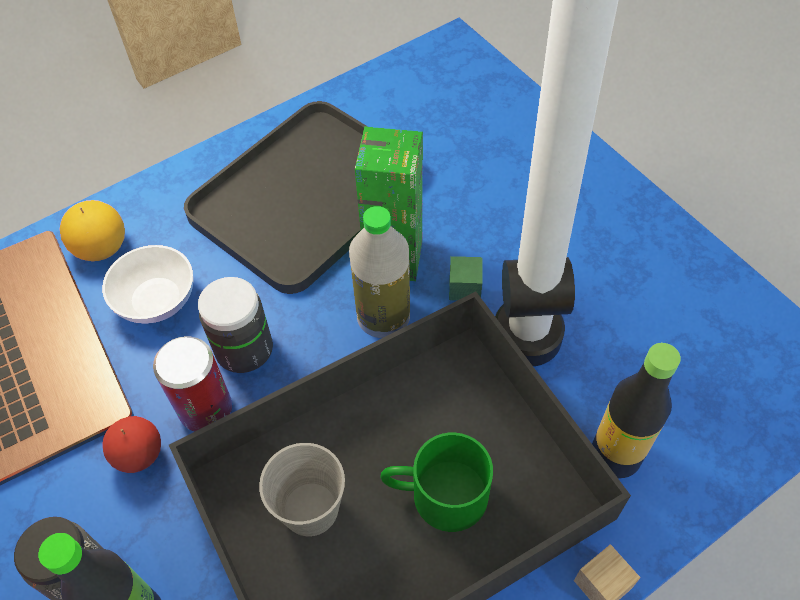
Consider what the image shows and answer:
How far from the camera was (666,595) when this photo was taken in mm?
1549

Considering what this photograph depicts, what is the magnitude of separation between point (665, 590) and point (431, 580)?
0.84 meters

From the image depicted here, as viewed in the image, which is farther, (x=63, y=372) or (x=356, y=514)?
(x=63, y=372)

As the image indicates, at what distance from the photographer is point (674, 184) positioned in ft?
6.89

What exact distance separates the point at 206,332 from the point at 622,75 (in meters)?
1.72

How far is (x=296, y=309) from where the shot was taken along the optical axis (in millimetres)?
1098

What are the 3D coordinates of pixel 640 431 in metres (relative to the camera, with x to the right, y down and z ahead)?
(0.247, 0.135, 0.854)

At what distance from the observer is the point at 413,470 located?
89.6 cm

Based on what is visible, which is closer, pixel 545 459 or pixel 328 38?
pixel 545 459

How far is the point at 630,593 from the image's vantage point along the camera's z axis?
88.9 centimetres

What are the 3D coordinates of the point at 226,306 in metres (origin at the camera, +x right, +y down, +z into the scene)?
(-0.201, 0.008, 0.966)

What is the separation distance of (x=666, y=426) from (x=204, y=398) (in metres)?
0.54

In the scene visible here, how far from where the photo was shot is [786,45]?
7.807ft

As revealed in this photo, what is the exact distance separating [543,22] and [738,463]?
1.80m

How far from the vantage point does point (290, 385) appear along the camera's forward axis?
952 millimetres

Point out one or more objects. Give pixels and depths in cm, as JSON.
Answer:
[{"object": "bowl", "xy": [148, 284], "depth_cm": 112.0}, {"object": "cube", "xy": [465, 276], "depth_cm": 107.1}]

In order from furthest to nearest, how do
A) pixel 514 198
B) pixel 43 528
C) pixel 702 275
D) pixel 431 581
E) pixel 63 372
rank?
pixel 514 198 → pixel 702 275 → pixel 63 372 → pixel 431 581 → pixel 43 528

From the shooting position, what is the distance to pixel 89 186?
7.013 feet
